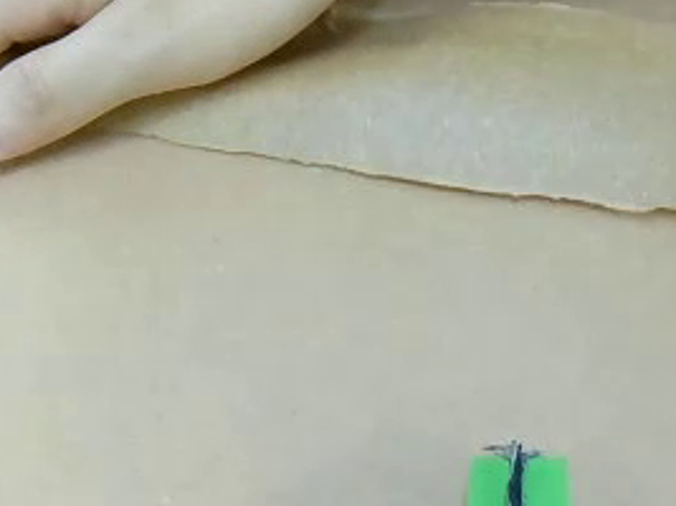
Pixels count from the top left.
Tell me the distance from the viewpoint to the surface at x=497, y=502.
approximately 12.3cm
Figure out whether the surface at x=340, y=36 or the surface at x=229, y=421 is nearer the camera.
the surface at x=229, y=421
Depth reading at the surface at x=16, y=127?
approximately 20.5cm
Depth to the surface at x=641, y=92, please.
approximately 20.4cm
